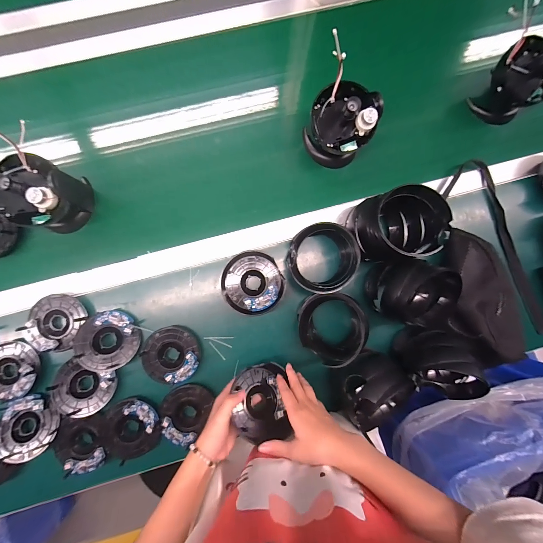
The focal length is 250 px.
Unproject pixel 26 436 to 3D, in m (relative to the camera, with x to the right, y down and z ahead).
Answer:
(-0.436, 0.292, 0.449)

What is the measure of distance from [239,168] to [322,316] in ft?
1.15

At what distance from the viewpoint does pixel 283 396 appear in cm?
38.4

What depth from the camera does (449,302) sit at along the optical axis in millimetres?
433

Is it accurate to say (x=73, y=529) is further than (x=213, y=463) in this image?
Yes

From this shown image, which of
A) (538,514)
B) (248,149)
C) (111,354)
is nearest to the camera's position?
(538,514)

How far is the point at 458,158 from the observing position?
21.83 inches

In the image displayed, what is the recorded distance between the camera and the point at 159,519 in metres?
0.30

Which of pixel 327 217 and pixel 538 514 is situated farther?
pixel 327 217

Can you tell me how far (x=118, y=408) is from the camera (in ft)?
1.51

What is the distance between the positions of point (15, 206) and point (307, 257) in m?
0.50

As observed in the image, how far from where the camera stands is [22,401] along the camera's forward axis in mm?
446

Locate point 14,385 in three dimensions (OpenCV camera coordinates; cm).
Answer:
(-44.6, 19.7, 43.8)

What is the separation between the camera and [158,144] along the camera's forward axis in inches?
19.44

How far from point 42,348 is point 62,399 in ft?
0.32

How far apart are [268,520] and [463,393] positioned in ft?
1.22

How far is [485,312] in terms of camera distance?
1.477ft

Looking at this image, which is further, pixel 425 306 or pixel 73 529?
pixel 73 529

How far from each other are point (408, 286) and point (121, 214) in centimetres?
56.0

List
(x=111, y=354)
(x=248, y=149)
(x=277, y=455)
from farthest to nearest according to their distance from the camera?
(x=248, y=149) > (x=111, y=354) > (x=277, y=455)

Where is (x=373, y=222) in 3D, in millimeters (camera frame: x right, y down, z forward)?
(165, -80, 408)

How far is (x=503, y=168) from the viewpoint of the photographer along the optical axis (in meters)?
0.58

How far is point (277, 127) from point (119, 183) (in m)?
0.33
